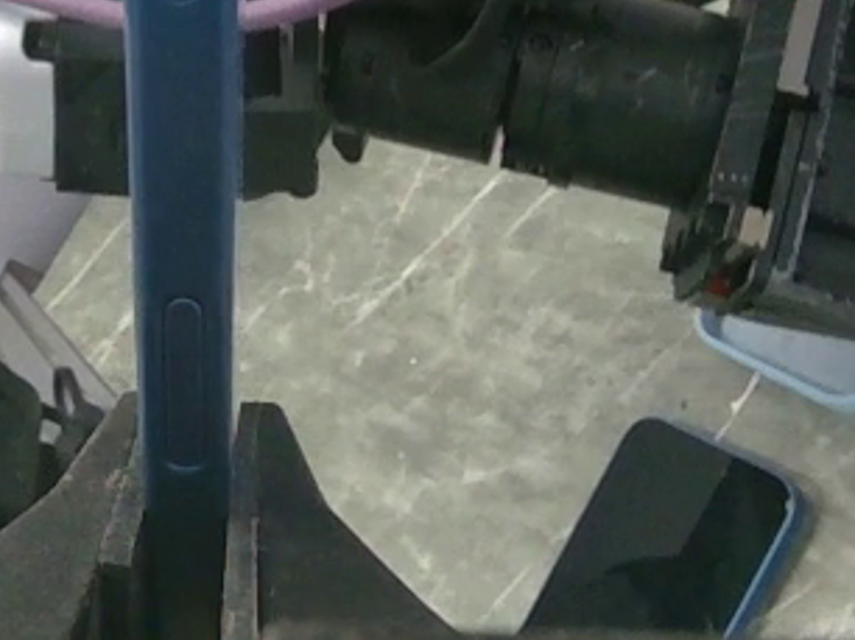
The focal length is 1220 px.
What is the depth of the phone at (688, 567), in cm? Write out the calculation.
Physical size ≈ 6.9 cm
Edge pixels: (584, 513), (763, 606)
Size in pixels = √((763 - 584)² + (606 - 513)²) = 202 px
Distance = focal length · physical size / size in pixels = 1220 · 6.9 / 202 = 41.7 cm
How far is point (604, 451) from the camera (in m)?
0.45
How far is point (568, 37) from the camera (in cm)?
32.0
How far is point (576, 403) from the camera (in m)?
0.47
